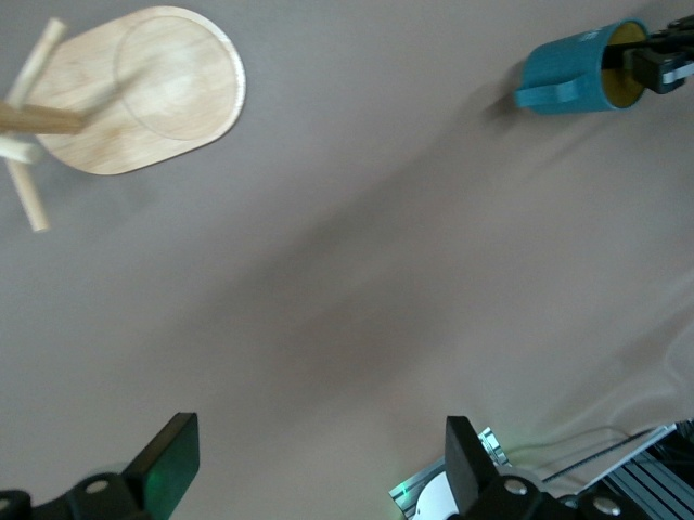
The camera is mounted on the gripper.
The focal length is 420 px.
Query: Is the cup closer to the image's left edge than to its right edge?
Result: no
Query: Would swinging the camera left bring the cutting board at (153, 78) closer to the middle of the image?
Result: yes
